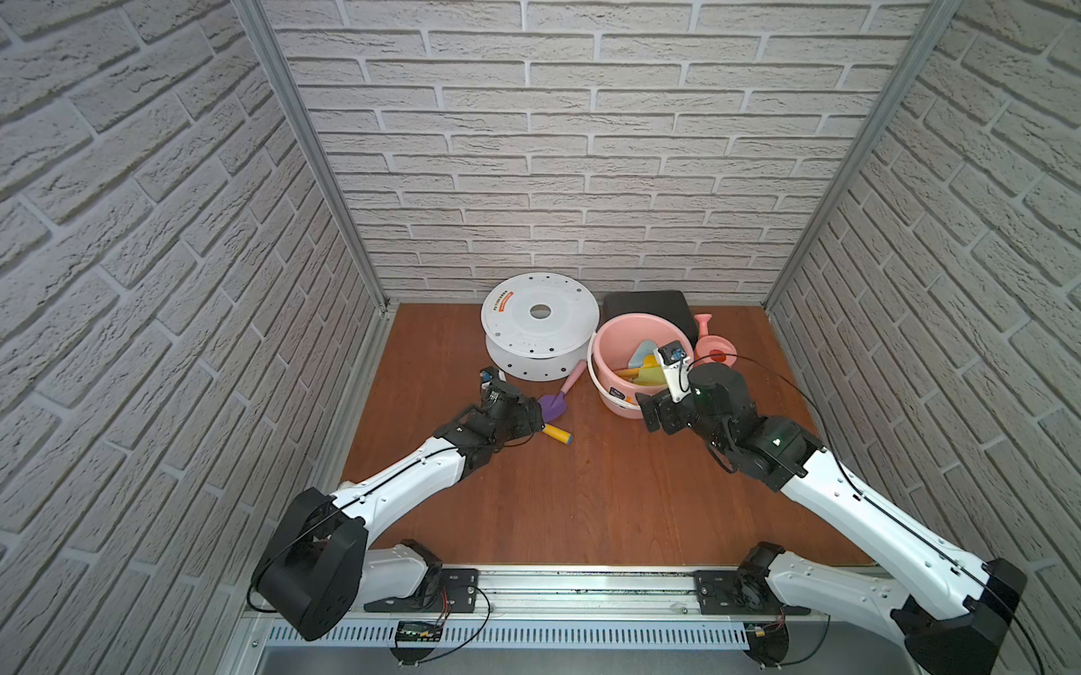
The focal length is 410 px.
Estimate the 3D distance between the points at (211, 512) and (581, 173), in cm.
95.6
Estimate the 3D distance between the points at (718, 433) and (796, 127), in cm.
72.6
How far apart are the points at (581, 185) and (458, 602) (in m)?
0.912
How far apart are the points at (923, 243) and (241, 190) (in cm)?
121.7
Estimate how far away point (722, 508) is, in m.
0.857
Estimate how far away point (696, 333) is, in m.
1.064
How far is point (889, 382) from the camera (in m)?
0.822
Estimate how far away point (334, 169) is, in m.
0.944
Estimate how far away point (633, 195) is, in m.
0.995
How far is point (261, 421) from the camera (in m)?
0.762
